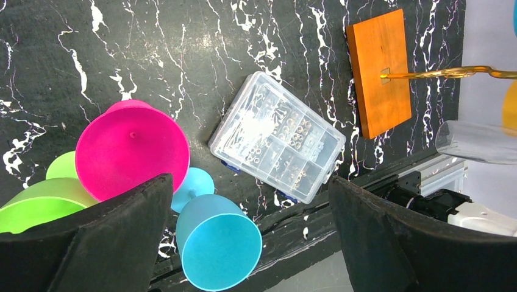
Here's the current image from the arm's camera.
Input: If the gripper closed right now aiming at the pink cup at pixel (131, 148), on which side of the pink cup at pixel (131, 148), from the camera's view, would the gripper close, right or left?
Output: right
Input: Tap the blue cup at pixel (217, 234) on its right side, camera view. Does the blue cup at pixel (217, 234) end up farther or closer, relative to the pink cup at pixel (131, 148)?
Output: closer
